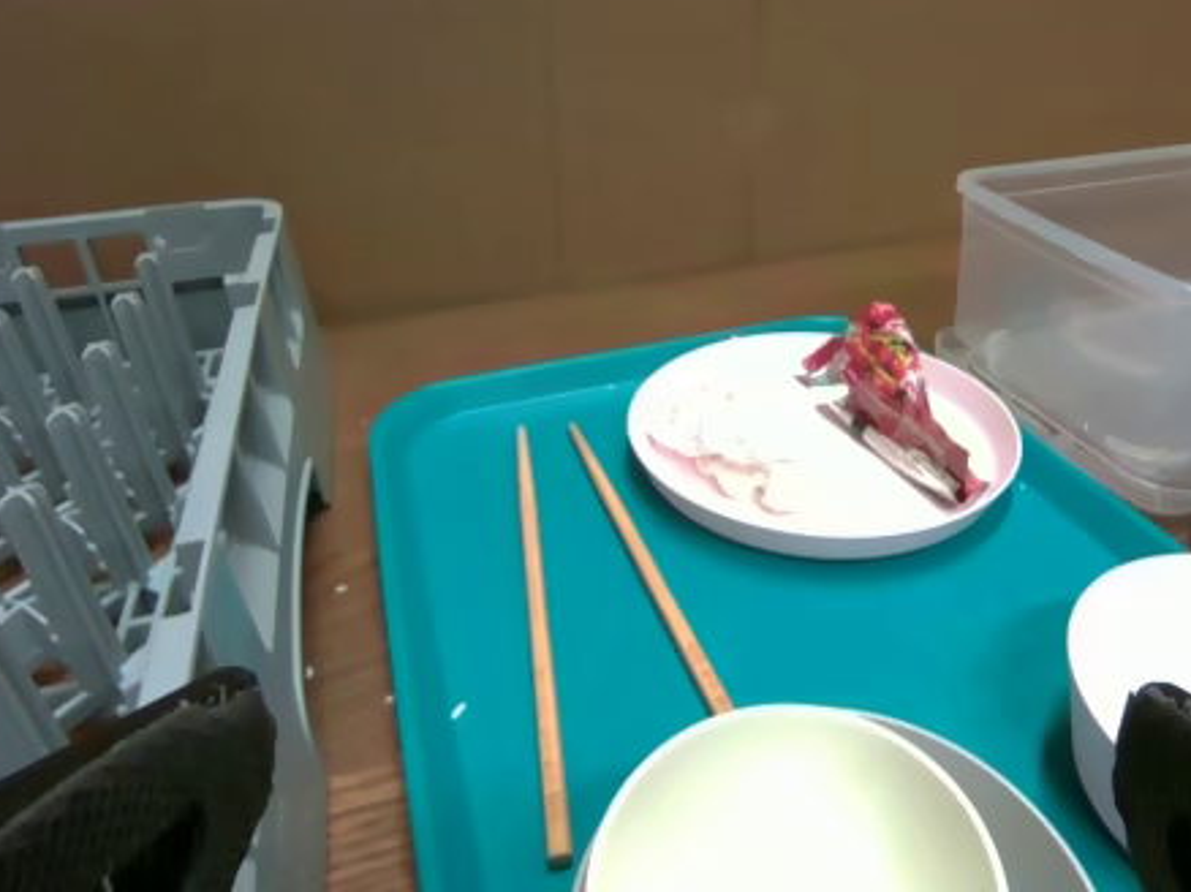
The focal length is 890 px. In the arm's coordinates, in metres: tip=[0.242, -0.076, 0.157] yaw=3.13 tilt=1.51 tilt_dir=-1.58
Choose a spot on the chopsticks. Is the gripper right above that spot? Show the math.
Chopsticks: pixel (539, 632)
Going straight down, the gripper lands: below the picture
Offset right in the picture ~ -0.060 m
Offset up in the picture ~ 0.180 m
Picture right, in the arm's axes = (cos(yaw), sin(yaw)) = (cos(3.13), sin(3.13)) = (-1.000, 0.012)
Picture up, in the arm's axes = (-sin(yaw), cos(yaw)) = (-0.012, -1.000)
Move = offset right * picture right + offset up * picture up = -0.060 * (-1.000, 0.012) + 0.180 * (-0.012, -1.000) = (0.058, -0.181) m
New position = tip + move = (0.242, -0.076) + (0.058, -0.181) = (0.300, -0.257) m
Distance to move = sqrt(0.058**2 + (-0.181)**2) = 0.190 m
Lined up (within 0.02 m)? 0.190 >= 0.02, so no
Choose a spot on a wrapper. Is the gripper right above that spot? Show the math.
Wrapper: pixel (901, 398)
Going straight down, the gripper lands: below the picture
Offset right in the picture ~ 0.095 m
Offset up in the picture ~ 0.307 m
Picture right, in the arm's axes = (cos(yaw), sin(yaw)) = (cos(3.13), sin(3.13)) = (-1.000, 0.012)
Picture up, in the arm's axes = (-sin(yaw), cos(yaw)) = (-0.012, -1.000)
Move = offset right * picture right + offset up * picture up = 0.095 * (-1.000, 0.012) + 0.307 * (-0.012, -1.000) = (-0.099, -0.306) m
New position = tip + move = (0.242, -0.076) + (-0.099, -0.306) = (0.143, -0.382) m
Distance to move = sqrt((-0.099)**2 + (-0.306)**2) = 0.322 m
Lined up (within 0.02 m)? 0.322 >= 0.02, so no
